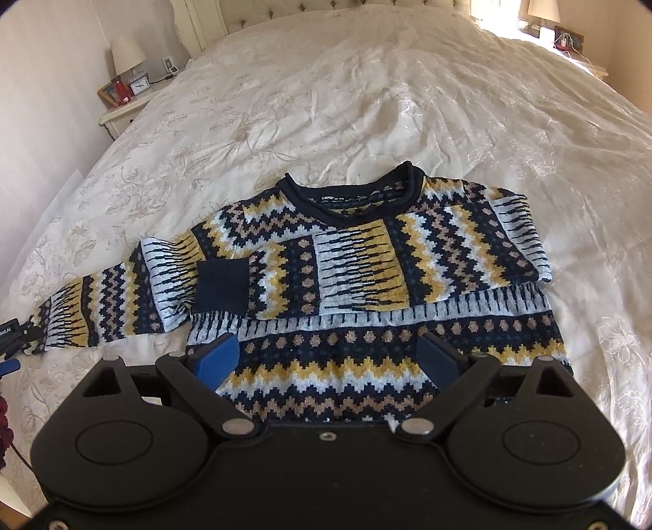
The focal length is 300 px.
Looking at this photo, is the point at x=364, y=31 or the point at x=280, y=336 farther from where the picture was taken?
The point at x=364, y=31.
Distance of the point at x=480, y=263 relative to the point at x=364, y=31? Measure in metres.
1.095 metres.
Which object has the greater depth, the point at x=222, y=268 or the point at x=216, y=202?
The point at x=216, y=202.
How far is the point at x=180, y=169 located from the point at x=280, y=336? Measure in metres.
0.404 metres.
